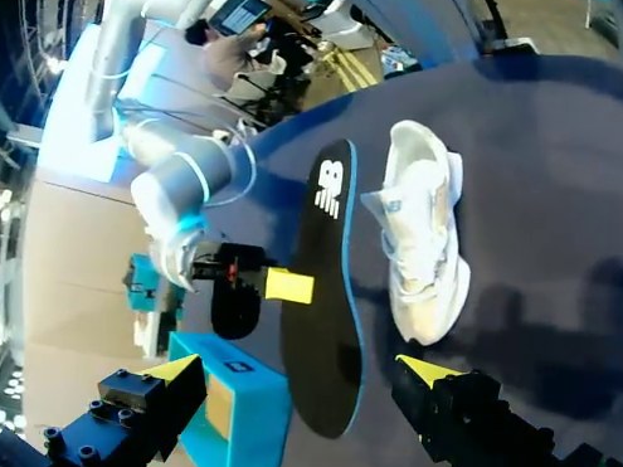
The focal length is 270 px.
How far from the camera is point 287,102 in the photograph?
2164 mm

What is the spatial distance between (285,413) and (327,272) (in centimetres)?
40.6

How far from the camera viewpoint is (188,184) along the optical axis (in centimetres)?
35.6

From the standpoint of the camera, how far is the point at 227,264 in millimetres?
266

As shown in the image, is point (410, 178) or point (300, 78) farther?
point (300, 78)

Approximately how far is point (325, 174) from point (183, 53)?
2108 mm

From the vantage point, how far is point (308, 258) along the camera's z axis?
22.7 centimetres

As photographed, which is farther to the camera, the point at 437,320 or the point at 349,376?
the point at 437,320

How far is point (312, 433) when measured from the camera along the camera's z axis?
398 millimetres

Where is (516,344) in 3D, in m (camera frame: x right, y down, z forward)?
(0.259, 0.128, 0.236)

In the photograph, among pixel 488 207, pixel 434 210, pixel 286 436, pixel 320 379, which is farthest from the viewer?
pixel 286 436

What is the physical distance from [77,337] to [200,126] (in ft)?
7.209

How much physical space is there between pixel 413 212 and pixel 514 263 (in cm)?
17.4

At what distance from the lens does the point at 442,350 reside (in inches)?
12.01

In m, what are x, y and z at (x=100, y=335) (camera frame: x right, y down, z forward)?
(-1.946, 0.887, 1.739)

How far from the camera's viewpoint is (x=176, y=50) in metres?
1.494

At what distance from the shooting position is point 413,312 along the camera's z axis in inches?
11.31

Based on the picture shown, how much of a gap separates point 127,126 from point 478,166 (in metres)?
0.647

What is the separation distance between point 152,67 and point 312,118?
1.465 metres

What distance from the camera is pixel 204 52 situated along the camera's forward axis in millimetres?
1581

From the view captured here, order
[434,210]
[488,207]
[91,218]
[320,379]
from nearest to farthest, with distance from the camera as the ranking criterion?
[320,379]
[434,210]
[488,207]
[91,218]

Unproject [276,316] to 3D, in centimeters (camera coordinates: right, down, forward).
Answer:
(-7.5, 17.8, 55.0)

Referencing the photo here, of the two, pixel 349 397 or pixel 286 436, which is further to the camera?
pixel 286 436
